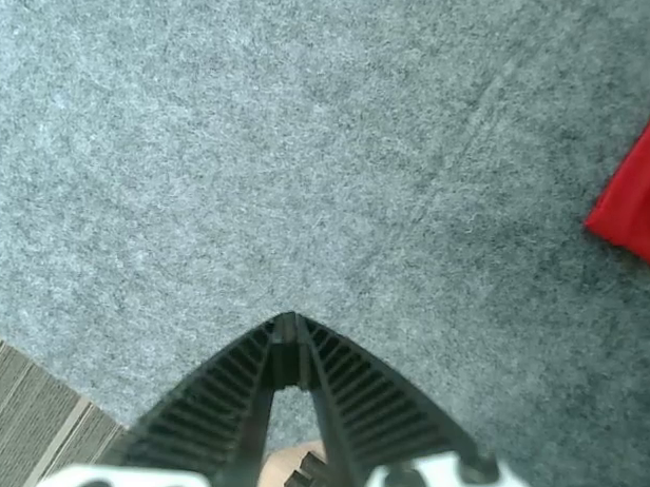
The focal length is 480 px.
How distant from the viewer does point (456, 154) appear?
21.4cm

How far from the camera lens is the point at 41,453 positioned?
1.131m

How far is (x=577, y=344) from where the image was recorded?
0.216m

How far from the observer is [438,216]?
0.713ft

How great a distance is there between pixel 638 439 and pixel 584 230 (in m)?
0.102

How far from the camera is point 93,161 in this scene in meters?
0.234

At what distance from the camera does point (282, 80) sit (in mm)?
220

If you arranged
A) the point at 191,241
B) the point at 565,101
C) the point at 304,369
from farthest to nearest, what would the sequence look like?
1. the point at 191,241
2. the point at 565,101
3. the point at 304,369

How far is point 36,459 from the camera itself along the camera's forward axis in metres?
1.133

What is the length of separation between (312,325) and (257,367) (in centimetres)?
2.3

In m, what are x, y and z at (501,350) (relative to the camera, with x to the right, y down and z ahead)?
(0.081, 0.049, 0.218)

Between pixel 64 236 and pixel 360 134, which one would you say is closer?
pixel 360 134

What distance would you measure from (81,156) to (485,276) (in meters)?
0.201

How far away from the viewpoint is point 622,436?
8.65 inches

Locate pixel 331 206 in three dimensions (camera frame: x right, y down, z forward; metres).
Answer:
(0.003, -0.018, 0.223)

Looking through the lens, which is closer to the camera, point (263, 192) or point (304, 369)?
point (304, 369)

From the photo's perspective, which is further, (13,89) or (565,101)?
(13,89)

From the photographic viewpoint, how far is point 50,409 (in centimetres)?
111.7

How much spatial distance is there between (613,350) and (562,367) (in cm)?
2.3

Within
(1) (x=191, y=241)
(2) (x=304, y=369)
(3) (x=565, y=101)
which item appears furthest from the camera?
(1) (x=191, y=241)

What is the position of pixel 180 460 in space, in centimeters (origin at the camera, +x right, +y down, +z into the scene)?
(-2.4, 3.7, 8.1)

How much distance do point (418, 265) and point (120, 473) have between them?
0.167 m
